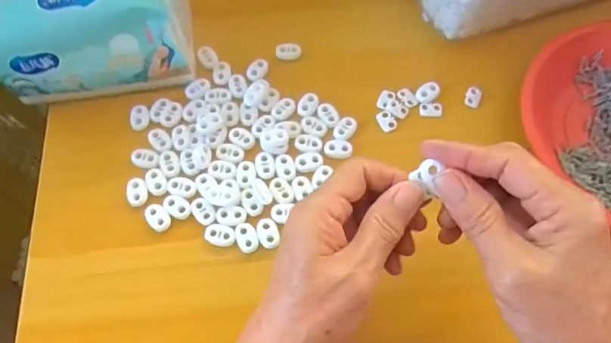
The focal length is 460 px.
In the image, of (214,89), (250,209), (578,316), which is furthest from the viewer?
(214,89)

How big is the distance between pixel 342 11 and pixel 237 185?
0.637ft

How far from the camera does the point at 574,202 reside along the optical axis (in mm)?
226

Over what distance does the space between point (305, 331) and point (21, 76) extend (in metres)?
0.286

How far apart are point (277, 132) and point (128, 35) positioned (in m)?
0.134

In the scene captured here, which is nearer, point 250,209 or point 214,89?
point 250,209

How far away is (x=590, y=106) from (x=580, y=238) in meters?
0.215

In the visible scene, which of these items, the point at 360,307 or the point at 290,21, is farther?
the point at 290,21

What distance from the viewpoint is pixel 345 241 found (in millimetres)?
254

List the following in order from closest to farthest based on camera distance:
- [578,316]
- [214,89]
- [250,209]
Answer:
[578,316]
[250,209]
[214,89]

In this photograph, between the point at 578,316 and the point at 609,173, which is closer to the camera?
the point at 578,316

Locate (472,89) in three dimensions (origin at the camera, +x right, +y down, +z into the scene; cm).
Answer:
(14.3, -7.0, 39.4)

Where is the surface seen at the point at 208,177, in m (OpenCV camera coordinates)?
(-0.075, 0.004, 0.359)

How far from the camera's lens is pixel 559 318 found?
0.215 meters

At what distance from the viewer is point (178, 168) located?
36.3 cm

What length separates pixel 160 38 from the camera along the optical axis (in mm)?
354

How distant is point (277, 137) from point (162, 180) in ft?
0.310

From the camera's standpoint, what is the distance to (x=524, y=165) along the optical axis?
0.771 ft

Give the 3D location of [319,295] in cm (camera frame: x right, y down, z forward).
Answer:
(0.7, 6.2, 23.3)

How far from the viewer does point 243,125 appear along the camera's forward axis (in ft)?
1.239

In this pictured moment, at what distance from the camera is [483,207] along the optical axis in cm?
24.0

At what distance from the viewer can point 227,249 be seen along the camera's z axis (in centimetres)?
34.1

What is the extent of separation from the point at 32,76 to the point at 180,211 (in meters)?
0.152
